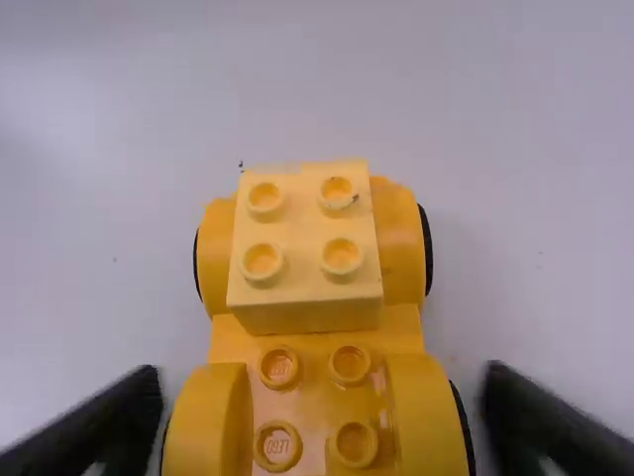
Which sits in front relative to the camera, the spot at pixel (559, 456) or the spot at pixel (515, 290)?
The spot at pixel (559, 456)
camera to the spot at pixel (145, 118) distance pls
~17.1 centimetres
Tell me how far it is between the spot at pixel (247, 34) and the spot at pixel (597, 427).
~21.1 centimetres
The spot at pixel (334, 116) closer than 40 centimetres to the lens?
Yes
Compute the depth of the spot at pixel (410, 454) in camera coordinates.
~6.8 centimetres
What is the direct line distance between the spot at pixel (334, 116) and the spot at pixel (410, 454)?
~12.9 centimetres
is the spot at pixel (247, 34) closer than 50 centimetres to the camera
Yes
